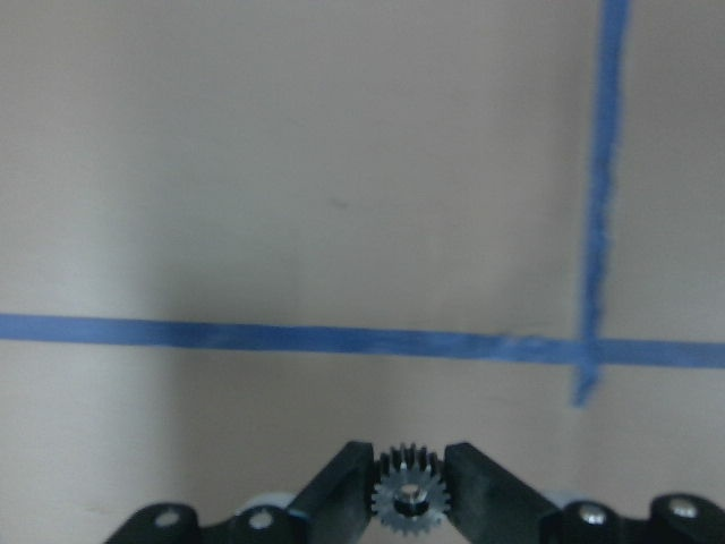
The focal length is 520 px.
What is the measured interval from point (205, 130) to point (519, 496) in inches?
6.21

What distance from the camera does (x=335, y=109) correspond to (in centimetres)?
19.1

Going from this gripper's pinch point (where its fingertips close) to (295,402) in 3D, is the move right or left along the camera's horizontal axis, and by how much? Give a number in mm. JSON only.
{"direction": "left", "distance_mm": 41}

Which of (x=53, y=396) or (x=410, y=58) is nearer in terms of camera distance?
(x=410, y=58)

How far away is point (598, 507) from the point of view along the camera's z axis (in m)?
0.11

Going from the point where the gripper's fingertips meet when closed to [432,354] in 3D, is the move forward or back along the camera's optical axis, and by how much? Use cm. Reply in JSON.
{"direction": "forward", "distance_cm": 4.4}

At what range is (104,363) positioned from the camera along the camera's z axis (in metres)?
0.21

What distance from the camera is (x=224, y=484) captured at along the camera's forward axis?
215 mm

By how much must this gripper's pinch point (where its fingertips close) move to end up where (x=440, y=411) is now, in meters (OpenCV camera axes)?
(0.017, -0.002, 0.048)

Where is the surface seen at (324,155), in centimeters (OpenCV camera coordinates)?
(-1.6, -4.3, 19.3)

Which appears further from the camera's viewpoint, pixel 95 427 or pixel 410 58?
pixel 95 427

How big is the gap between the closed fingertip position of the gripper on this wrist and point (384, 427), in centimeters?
5.0

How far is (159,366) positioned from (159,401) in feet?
0.05

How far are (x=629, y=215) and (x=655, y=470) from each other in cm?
10.5

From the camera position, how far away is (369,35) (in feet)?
0.61

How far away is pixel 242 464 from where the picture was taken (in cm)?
21.3

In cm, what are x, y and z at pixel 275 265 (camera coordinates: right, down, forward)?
(-3.5, -0.2, 20.0)

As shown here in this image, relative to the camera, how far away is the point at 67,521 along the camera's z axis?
21.8cm

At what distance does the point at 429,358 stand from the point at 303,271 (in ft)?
0.20

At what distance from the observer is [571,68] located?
0.616 feet

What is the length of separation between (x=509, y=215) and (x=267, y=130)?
9.5 cm

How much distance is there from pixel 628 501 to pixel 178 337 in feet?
0.64

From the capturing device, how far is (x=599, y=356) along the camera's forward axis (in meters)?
0.20

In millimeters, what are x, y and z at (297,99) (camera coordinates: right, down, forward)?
(-25, -62, 190)

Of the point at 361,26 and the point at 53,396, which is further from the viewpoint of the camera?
the point at 53,396
